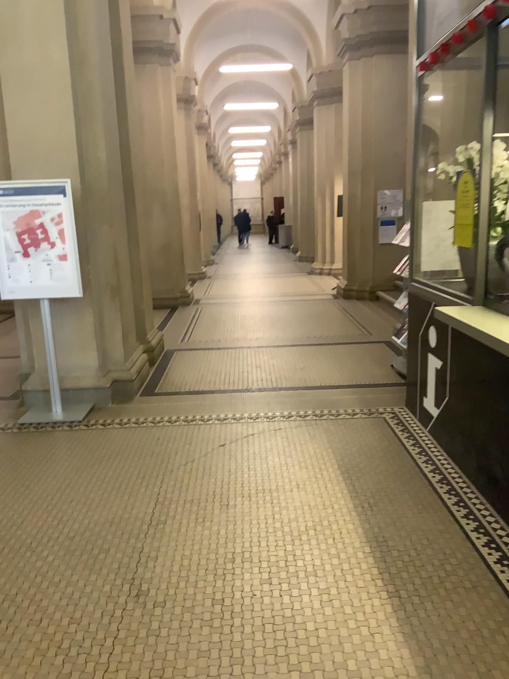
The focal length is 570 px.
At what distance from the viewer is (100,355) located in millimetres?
4918

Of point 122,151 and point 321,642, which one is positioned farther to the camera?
point 122,151

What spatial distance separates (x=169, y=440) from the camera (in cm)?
393

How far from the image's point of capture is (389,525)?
9.09ft

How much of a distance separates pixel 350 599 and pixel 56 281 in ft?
10.2

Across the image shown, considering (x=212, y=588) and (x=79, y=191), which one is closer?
(x=212, y=588)

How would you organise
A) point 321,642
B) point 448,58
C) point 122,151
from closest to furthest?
point 321,642
point 448,58
point 122,151

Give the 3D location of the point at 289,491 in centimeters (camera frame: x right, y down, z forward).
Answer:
(20, 89, 317)

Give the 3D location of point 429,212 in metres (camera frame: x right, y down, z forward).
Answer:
(1.27, -0.87, 4.08)

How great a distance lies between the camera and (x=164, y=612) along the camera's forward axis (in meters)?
2.21

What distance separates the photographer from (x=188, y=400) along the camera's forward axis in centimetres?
467

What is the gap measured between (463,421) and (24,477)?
2640 millimetres

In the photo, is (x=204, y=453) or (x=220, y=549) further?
(x=204, y=453)

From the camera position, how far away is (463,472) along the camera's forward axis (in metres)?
3.21

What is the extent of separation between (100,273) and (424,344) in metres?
2.67

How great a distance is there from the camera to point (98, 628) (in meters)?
2.14

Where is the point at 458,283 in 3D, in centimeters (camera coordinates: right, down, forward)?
(135, -32, 371)

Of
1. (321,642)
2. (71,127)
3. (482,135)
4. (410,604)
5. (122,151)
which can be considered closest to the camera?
(321,642)

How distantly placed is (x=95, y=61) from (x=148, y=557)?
12.3ft

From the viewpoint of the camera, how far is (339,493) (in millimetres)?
3113

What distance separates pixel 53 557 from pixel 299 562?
1.13 metres

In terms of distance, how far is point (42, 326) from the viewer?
172 inches

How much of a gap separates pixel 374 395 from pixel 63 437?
2.44m
